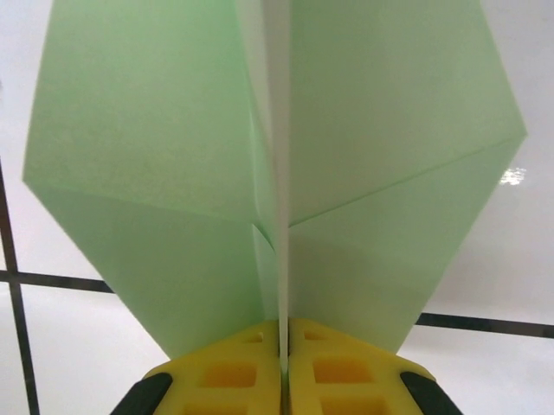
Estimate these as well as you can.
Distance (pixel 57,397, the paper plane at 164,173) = 9.0 cm
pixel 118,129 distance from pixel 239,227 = 4.1 cm
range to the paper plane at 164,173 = 9.1 cm
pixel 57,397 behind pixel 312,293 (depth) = 2.2 cm
